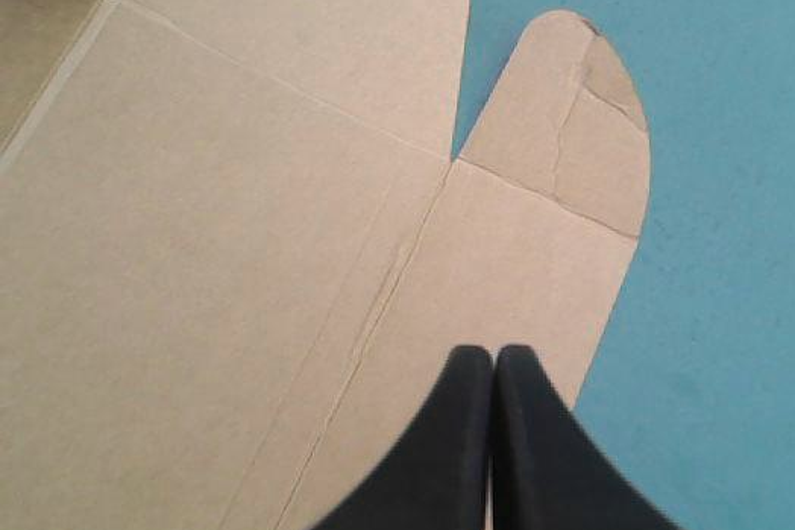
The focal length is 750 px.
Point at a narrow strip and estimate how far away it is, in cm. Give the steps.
Position in the image: (515, 269)
Endpoints: (404, 275), (589, 365)
Apparent size = √((589 - 404)² + (365 - 275)²) = 206 px
Actual size ≈ 9.7 cm
Distance = focal length · actual size / apparent size = 750 · 9.7 / 206 = 35.3 cm
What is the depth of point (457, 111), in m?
0.375
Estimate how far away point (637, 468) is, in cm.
34.4
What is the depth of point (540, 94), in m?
0.382
